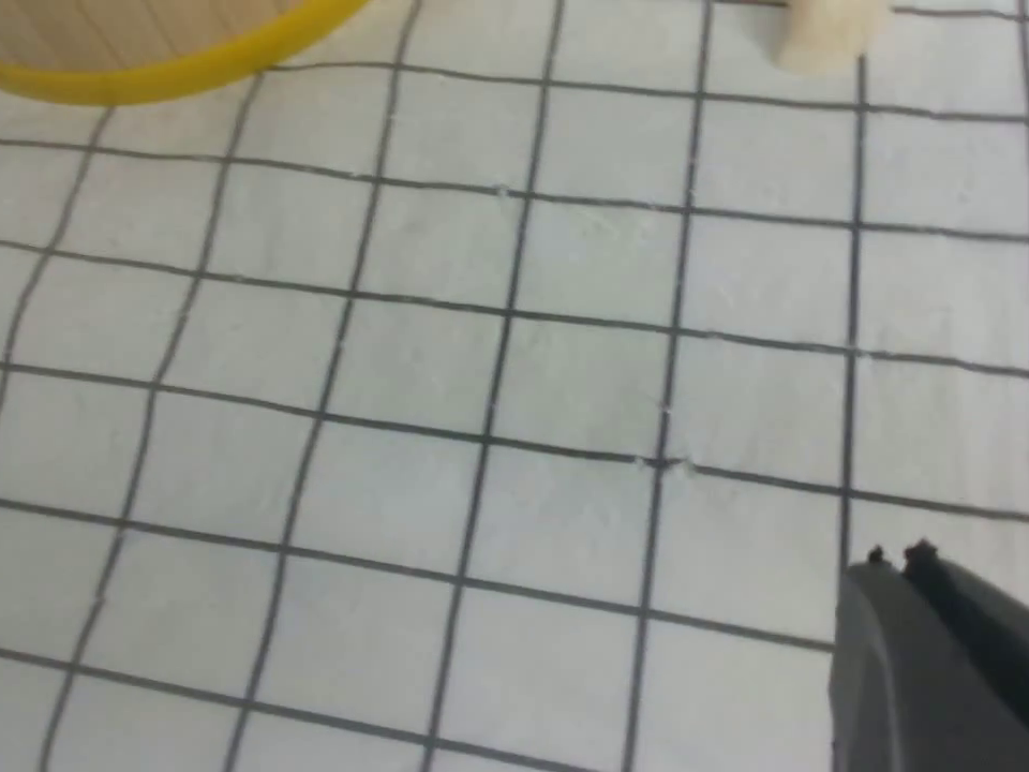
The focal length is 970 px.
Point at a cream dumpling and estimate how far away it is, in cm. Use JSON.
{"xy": [826, 32], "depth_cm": 30.8}
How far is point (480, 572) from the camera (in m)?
0.255
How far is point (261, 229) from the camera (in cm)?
30.2
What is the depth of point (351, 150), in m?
0.308
